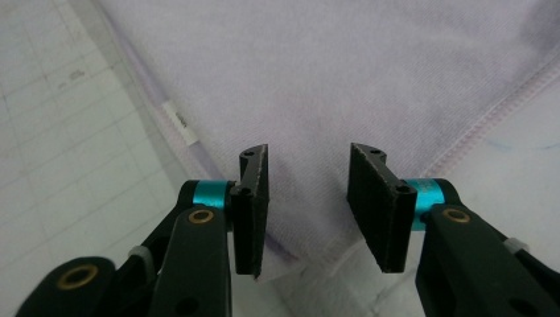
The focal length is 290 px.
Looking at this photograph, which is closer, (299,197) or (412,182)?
(412,182)

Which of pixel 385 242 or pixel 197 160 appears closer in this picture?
pixel 385 242

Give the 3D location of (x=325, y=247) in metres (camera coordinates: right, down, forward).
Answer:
(0.018, 0.035, 0.111)

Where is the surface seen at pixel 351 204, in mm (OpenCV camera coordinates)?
(25, 16, 98)

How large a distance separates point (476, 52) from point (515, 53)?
0.019m

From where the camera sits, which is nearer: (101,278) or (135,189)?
(101,278)

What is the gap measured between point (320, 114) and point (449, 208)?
77mm

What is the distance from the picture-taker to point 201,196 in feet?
0.261

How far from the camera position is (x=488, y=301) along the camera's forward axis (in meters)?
0.046

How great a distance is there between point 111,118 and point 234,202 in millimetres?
109

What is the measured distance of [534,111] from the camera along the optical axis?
131 mm

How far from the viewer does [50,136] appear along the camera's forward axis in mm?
143

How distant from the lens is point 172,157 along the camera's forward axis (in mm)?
132

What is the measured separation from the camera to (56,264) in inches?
4.53

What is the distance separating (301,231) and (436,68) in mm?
107

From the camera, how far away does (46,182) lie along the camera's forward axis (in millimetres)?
132

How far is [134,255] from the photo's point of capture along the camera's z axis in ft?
0.206

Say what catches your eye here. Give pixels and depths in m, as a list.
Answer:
- small white label [180,122]: 0.140 m
